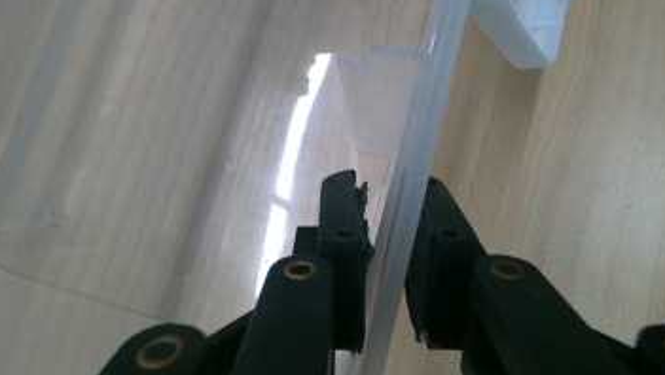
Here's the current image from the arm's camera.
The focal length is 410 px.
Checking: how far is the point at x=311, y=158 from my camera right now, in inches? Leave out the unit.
7.0
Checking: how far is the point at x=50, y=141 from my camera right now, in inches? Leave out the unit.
7.5
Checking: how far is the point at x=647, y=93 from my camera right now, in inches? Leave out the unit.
6.7
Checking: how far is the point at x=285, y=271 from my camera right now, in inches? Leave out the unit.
2.9
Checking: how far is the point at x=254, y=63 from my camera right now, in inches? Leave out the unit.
7.4
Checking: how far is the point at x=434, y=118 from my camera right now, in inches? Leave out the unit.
3.4
